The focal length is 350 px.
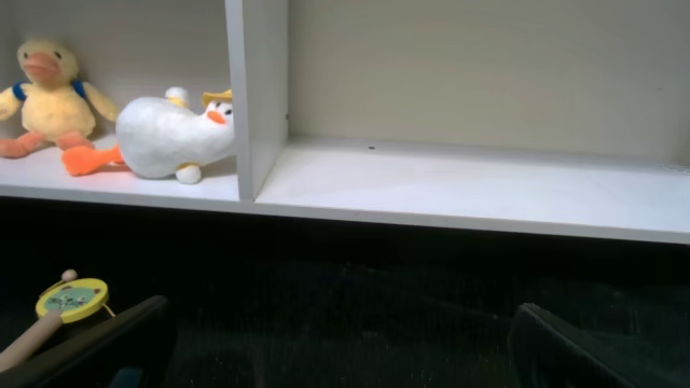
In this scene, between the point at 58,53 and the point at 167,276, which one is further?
the point at 58,53

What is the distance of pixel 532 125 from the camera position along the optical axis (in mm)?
464

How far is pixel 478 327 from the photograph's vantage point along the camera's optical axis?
318 millimetres

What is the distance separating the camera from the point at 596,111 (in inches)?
17.83

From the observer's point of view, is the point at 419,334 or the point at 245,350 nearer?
the point at 245,350

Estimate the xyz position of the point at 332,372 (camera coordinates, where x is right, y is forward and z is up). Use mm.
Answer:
(-8, 272, -135)

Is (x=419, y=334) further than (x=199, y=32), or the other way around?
(x=199, y=32)

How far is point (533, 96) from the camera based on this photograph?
17.61 inches

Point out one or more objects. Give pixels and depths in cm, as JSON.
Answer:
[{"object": "divider wall", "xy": [257, 97], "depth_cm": 30.0}, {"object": "duck", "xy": [43, 92], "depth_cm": 37.4}]

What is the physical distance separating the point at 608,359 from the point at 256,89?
28.6 centimetres

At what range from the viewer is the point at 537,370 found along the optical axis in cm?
8.3

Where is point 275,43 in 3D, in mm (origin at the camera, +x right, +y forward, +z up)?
(-69, 358, 157)

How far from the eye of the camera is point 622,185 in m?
0.396

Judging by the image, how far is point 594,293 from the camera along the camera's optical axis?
360 mm

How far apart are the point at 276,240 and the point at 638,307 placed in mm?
383

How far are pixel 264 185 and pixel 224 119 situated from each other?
71 millimetres

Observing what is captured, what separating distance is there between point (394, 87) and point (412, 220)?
20.9 centimetres

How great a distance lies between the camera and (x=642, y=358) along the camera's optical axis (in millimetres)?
296
